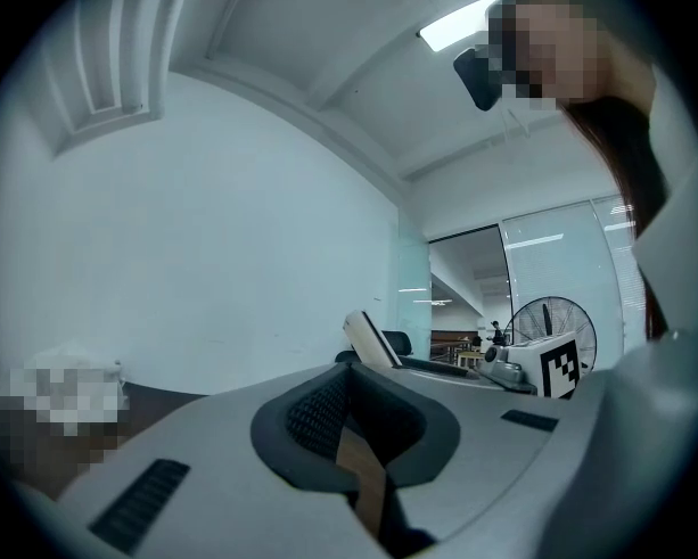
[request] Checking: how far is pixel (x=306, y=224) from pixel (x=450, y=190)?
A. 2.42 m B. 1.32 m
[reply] A
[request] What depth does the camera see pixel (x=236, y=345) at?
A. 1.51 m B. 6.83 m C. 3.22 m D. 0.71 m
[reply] D
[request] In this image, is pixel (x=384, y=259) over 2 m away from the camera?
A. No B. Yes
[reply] A
